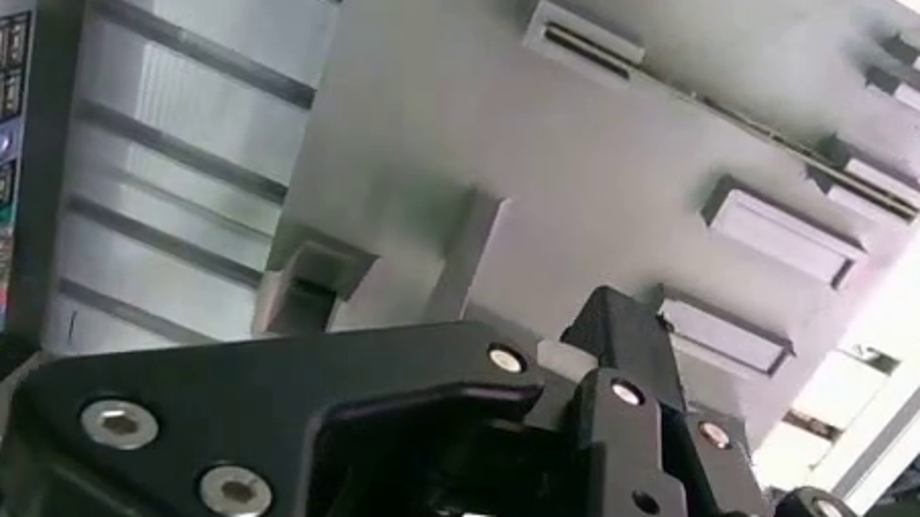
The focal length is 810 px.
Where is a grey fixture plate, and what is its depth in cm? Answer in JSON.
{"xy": [436, 108], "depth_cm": 28.0}
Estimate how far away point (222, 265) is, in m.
0.323
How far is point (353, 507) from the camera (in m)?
0.105
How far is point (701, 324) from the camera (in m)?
0.309
